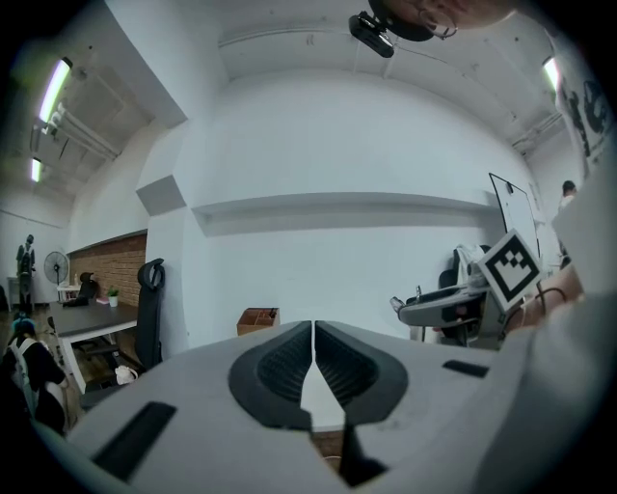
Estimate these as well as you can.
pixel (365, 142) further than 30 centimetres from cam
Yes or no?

yes

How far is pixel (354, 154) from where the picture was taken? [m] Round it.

0.76 metres

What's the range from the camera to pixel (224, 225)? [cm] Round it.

88 centimetres

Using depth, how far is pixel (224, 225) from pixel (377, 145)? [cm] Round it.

112 centimetres

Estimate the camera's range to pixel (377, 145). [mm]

768 millimetres

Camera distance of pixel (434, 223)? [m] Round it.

0.87 metres

